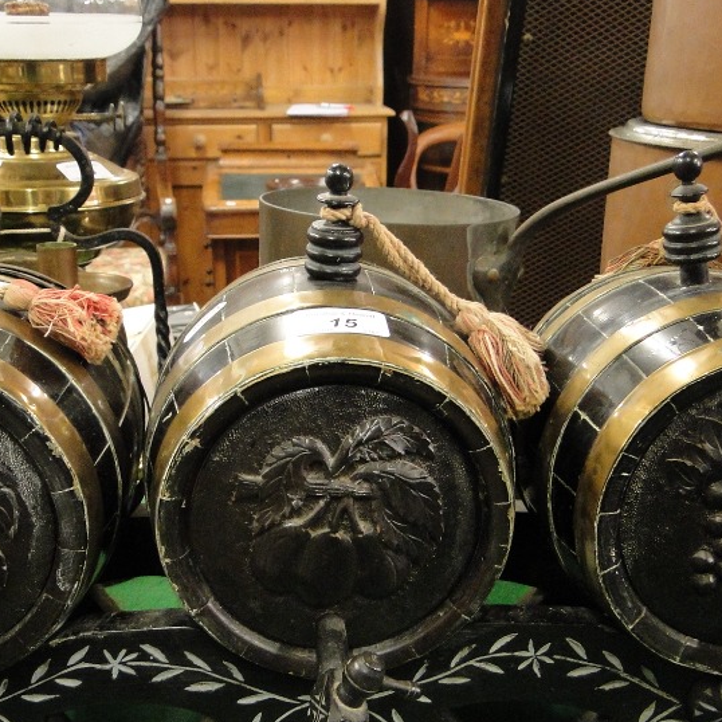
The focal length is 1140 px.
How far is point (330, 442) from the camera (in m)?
0.461
